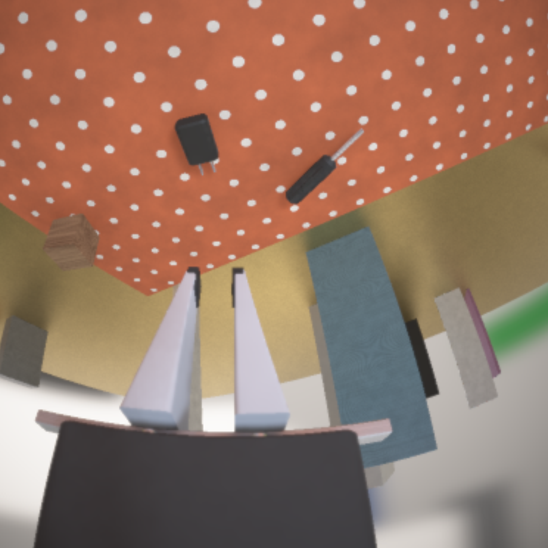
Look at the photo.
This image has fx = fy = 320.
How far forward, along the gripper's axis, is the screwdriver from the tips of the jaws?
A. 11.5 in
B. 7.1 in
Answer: B
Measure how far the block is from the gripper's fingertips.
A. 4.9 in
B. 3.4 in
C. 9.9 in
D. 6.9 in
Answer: C
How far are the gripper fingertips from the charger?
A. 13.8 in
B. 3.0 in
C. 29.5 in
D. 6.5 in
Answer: D
